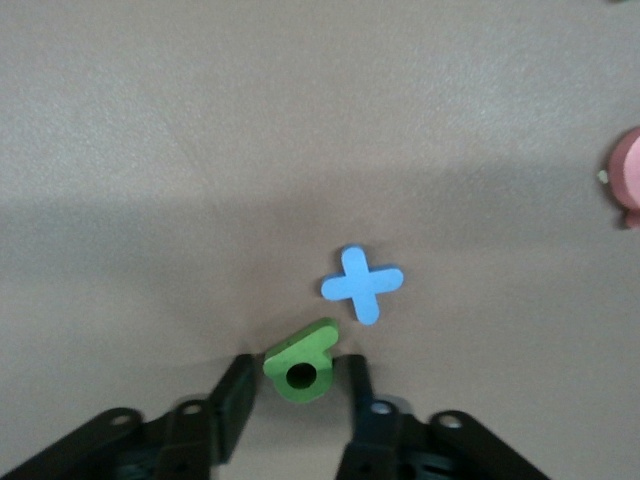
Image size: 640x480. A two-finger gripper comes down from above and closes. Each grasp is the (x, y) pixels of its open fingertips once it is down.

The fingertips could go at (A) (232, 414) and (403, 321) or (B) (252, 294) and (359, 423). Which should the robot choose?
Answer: B

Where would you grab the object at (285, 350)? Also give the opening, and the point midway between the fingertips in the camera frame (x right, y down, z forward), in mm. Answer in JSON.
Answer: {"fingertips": [[278, 312], [343, 405]], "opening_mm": 47, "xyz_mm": [-5, 46, 152]}

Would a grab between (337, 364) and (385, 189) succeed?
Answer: No

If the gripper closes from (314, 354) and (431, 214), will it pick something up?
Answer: No

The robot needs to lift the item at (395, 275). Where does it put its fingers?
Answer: [[306, 249], [411, 312]]

